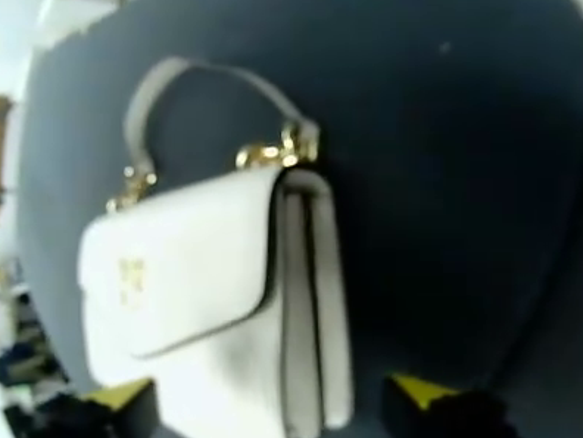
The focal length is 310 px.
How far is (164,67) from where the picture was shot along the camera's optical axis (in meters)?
0.222

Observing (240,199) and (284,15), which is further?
(284,15)

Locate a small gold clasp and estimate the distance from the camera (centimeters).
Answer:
(133, 280), 15.2 centimeters

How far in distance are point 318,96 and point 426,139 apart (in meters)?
0.060

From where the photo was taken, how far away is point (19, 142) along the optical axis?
72.5cm

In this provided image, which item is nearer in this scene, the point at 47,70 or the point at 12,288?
the point at 47,70

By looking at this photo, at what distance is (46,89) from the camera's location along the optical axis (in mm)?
509

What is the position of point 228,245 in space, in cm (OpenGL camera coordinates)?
(-2.3, -1.0, -11.4)

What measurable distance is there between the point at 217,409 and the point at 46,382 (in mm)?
3543

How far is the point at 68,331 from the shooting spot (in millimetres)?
417

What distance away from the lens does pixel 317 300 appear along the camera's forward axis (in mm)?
132

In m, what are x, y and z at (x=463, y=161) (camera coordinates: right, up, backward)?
(0.073, 0.026, -0.118)

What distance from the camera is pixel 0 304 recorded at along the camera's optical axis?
1861mm

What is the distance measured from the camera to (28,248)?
60.7cm

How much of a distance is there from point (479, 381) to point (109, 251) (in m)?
0.215

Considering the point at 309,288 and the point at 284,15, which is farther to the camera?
the point at 284,15

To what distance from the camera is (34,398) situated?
2.100 meters

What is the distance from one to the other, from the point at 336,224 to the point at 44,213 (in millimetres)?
583
